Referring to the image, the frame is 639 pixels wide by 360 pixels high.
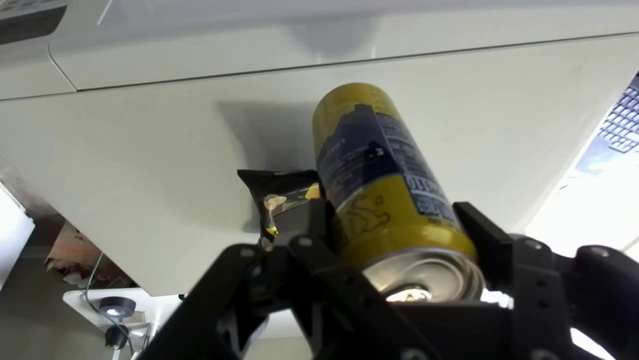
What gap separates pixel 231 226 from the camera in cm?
41.6

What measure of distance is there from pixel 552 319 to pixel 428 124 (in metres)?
0.250

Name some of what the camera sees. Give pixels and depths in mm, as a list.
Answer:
- can (369, 160): 160 mm

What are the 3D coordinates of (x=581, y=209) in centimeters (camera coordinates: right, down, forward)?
(70.5, 7.6, 99.8)

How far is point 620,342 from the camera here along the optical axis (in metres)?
0.107

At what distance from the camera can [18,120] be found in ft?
0.931

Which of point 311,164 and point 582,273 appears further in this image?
point 311,164

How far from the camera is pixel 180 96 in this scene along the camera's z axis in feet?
0.905

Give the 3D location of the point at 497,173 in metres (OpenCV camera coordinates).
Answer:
(0.179, -0.009, 0.375)

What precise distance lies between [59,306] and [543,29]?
2918 mm

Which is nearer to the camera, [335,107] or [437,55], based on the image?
[335,107]

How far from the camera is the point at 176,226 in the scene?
1.352ft

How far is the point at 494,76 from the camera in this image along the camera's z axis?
0.924 feet

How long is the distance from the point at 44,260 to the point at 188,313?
2947mm

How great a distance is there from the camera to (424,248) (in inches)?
4.84

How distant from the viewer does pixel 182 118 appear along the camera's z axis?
0.958 ft

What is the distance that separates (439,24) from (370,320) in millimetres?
225

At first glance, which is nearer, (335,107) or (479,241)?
(479,241)
